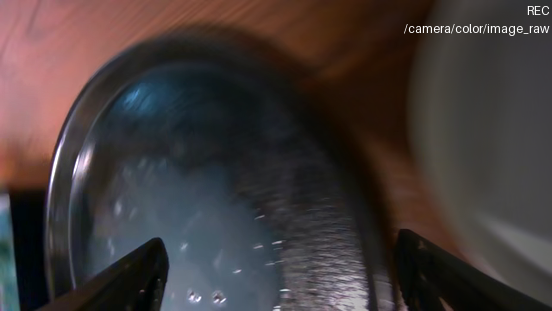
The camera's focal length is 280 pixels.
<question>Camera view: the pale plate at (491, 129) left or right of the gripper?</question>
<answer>right</answer>
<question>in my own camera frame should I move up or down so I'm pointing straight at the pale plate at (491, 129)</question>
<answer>up</answer>
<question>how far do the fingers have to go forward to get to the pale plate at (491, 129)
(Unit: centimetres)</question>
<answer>about 4.9cm</answer>
